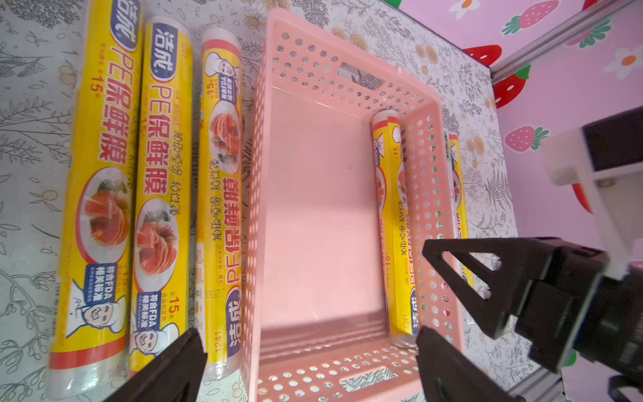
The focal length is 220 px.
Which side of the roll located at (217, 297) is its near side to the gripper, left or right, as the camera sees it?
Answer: right
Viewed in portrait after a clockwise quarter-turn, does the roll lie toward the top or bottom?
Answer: top
